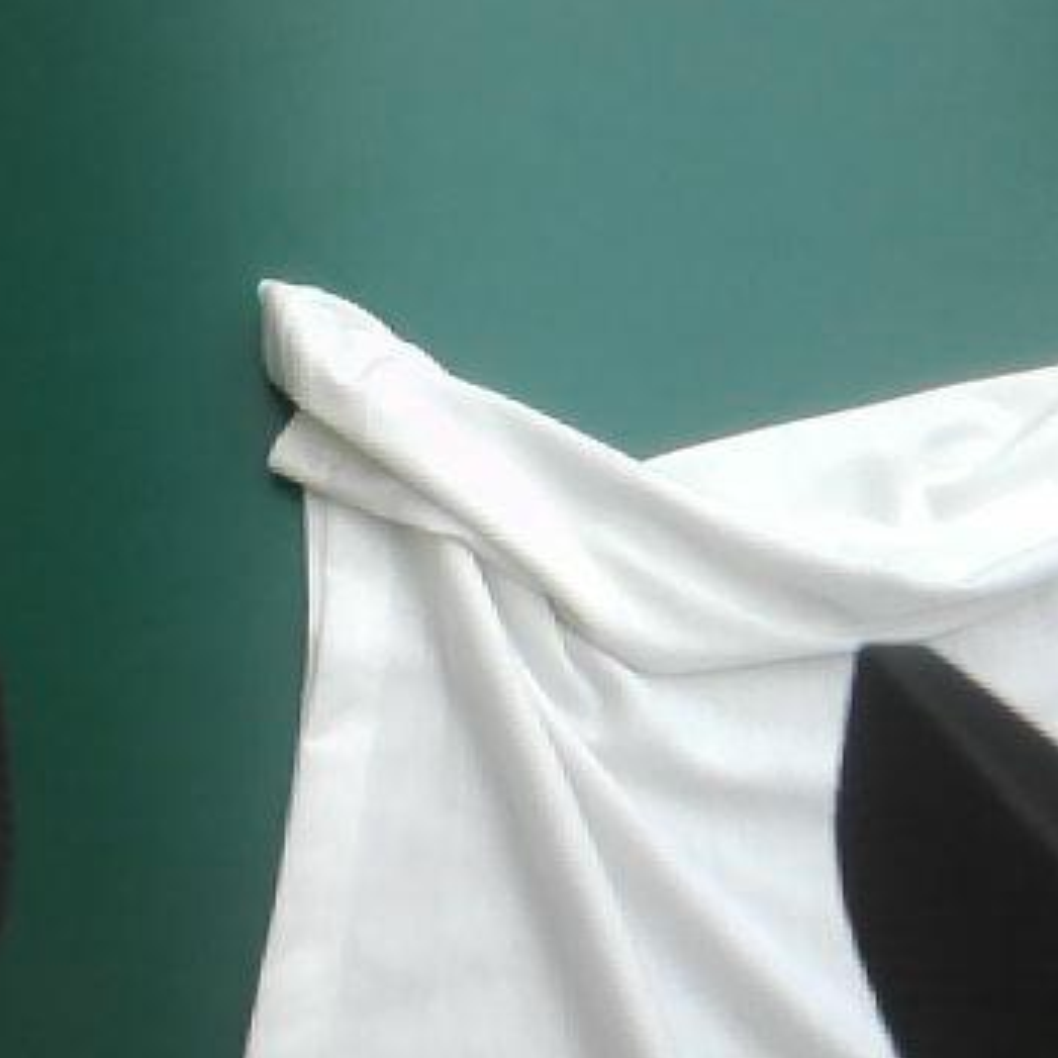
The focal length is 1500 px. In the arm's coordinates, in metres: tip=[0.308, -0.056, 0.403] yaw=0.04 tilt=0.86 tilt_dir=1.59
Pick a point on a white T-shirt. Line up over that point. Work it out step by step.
White T-shirt: pixel (565, 938)
Where the gripper would land: (429, 1047)
Offset right in the image: about 0.037 m
Offset up in the image: about 0.025 m
Image right, in the arm's axes = (cos(yaw), sin(yaw)) = (cos(0.04), sin(0.04)) = (0.999, 0.040)
Image up, in the arm's axes = (-sin(yaw), cos(yaw)) = (-0.040, 0.999)
Move = offset right * image right + offset up * image up = 0.037 * (0.999, 0.040) + 0.025 * (-0.040, 0.999) = (0.036, 0.026) m
Goal = tip + move = (0.308, -0.056) + (0.036, 0.026) = (0.344, -0.030) m
Length of the move = sqrt(0.036^2 + 0.026^2) = 0.044 m
Lined up before the move (within 0.02 m)? 0.044 >= 0.02, so no
